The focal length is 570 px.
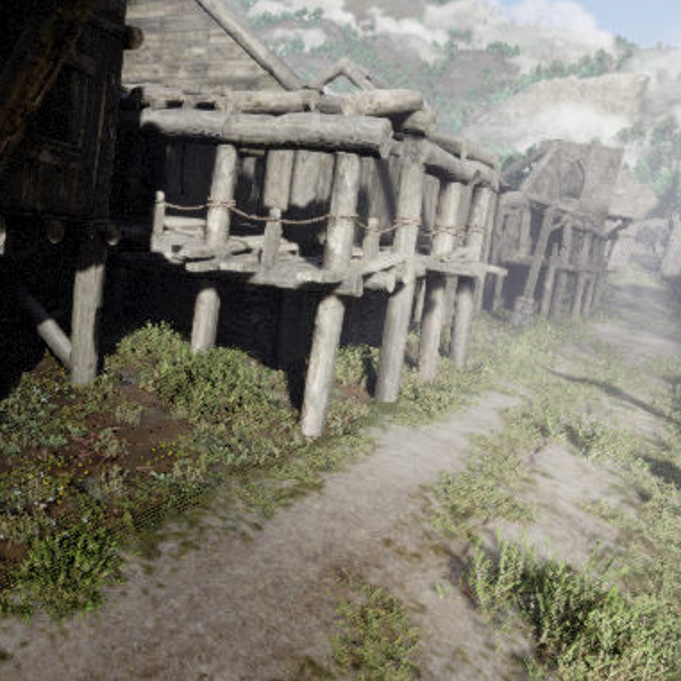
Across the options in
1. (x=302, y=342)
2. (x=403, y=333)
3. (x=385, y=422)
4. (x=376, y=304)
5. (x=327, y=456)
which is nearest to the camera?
(x=327, y=456)

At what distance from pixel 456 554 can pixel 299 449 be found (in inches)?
99.5

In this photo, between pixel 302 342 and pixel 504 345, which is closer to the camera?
pixel 302 342

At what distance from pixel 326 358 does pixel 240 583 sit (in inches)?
161

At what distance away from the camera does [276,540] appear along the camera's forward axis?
19.9 ft

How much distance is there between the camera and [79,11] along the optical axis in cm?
480

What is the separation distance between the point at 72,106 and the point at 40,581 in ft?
19.2

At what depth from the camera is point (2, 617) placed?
4411mm

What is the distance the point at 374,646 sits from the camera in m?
4.96

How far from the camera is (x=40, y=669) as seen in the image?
13.3 ft

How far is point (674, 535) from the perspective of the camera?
8148 mm

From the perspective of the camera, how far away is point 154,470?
7.13 metres

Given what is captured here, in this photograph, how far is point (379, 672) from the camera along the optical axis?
4774 mm

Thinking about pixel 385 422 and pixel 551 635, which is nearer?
pixel 551 635

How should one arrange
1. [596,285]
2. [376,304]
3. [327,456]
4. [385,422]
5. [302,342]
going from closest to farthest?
[327,456] < [385,422] < [302,342] < [376,304] < [596,285]

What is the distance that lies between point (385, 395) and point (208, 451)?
4.18 metres

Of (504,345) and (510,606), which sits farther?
(504,345)

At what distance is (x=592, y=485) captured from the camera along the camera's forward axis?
911 cm

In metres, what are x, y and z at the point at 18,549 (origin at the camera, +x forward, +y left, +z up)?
(5.33, 3.12, -2.02)

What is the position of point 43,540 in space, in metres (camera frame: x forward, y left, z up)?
(5.42, 2.92, -1.96)

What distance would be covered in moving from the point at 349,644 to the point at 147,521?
7.93 ft

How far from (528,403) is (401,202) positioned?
5103mm

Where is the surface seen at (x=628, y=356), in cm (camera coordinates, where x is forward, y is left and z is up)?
(2157, -984, -45)
